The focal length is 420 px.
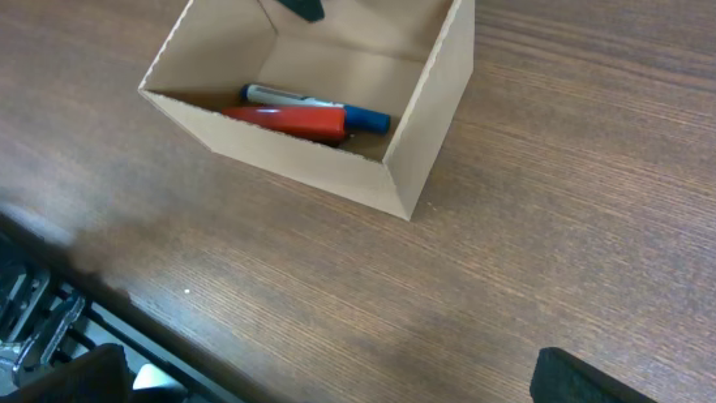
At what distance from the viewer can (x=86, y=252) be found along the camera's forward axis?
0.38 m

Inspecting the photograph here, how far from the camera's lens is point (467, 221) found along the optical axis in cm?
30.7

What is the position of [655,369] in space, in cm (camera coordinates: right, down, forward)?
(17.3, 9.8, 25.4)

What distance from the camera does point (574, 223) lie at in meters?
0.29

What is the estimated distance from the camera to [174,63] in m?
0.30

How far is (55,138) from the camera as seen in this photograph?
0.44m

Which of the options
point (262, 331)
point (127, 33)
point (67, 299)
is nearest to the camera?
point (262, 331)

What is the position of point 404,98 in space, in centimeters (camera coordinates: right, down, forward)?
(3.8, -8.4, 35.1)

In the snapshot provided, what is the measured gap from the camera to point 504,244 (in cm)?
29.6

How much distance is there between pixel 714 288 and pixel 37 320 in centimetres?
49.1

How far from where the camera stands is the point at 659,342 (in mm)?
257

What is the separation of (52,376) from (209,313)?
276 mm

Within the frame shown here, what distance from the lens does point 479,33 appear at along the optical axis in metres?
0.35

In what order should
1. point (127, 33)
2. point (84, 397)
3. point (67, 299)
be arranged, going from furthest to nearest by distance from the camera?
point (127, 33), point (67, 299), point (84, 397)

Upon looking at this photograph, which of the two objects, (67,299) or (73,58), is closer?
(67,299)

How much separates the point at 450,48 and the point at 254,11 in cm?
19.1

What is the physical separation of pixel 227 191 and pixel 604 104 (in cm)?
29.9

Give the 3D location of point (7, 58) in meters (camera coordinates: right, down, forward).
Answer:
(-0.440, -0.180, 0.503)

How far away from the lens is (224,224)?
1.159 feet

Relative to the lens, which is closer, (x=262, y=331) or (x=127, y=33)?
(x=262, y=331)

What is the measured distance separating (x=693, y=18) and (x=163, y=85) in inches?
15.08

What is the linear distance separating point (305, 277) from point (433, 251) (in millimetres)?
98
